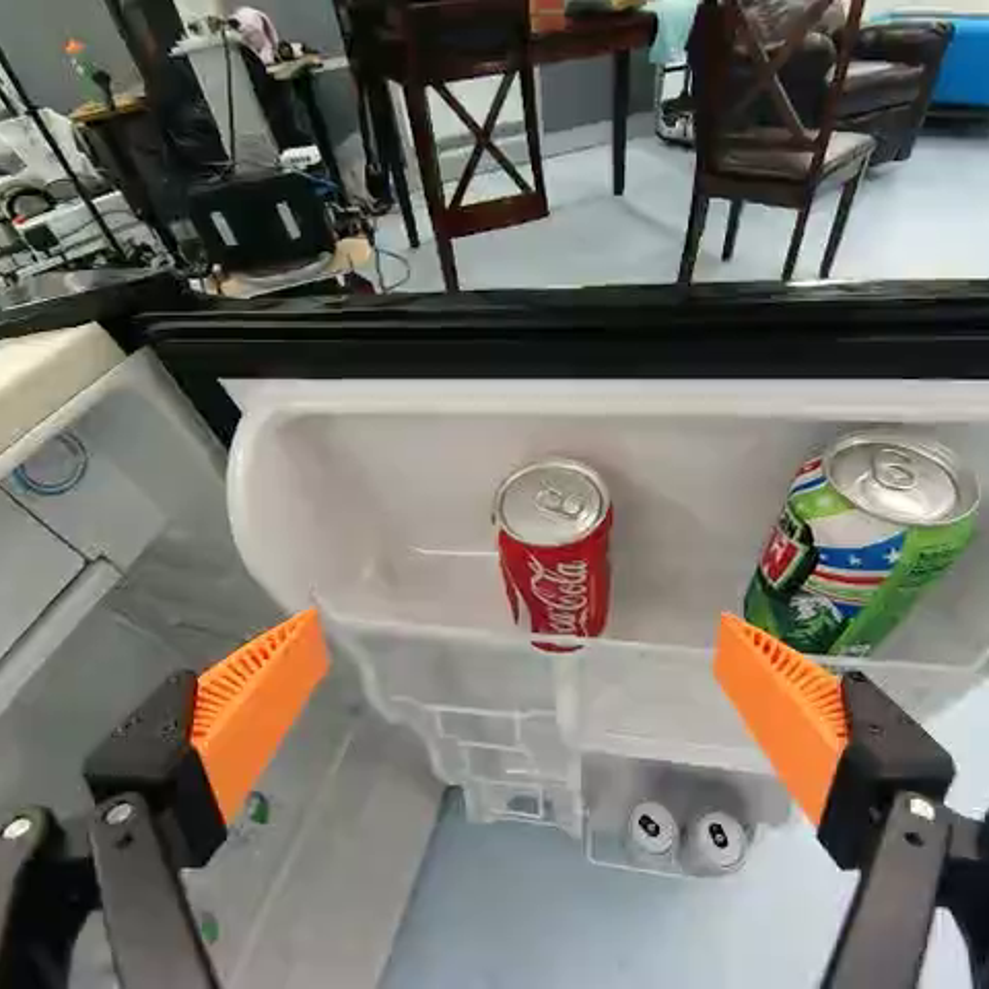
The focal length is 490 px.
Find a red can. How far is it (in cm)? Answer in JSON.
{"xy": [553, 577], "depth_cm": 22.5}
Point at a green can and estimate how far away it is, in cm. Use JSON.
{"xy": [864, 549], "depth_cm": 18.7}
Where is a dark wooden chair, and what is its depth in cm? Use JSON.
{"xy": [781, 161], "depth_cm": 139.0}
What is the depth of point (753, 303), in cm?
18.6
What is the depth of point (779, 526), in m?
0.23
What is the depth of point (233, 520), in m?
0.23
